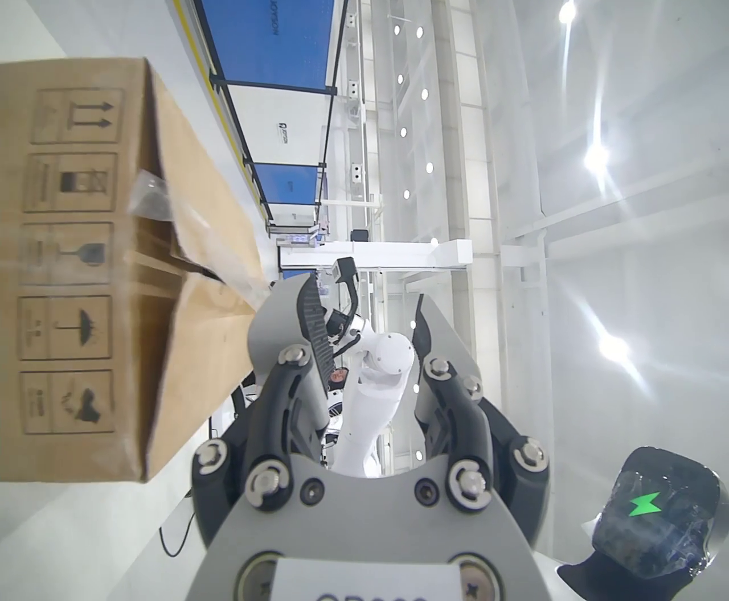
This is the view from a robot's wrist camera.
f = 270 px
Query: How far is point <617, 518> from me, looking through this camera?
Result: 40.6 centimetres
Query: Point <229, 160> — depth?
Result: 307.1 centimetres
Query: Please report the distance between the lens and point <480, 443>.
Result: 6.7 centimetres
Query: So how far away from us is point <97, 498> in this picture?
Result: 29.4 centimetres
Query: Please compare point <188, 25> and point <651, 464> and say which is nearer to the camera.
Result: point <651, 464>
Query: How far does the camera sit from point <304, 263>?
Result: 684.7 centimetres
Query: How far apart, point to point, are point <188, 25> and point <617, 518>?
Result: 323.5 centimetres
